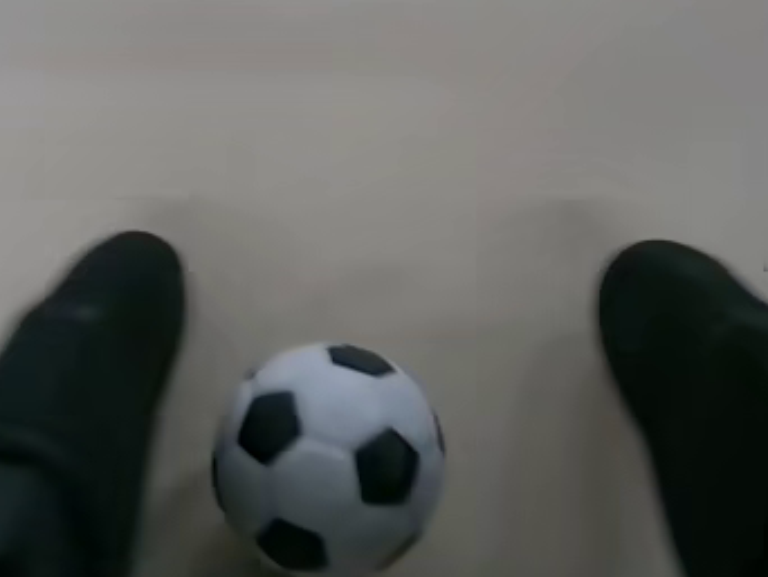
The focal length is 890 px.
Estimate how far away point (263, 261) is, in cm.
11.9
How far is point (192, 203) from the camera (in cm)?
12.4
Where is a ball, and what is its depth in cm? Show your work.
Location: (328, 459)
Endpoints: (212, 463), (445, 463)
Apparent size = 445 − 212 = 233 px
Real size ≈ 2.3 cm
Distance from the camera = focal length × real size / apparent size = 890 × 2.3 / 233 = 8.8 cm
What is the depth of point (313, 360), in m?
0.089
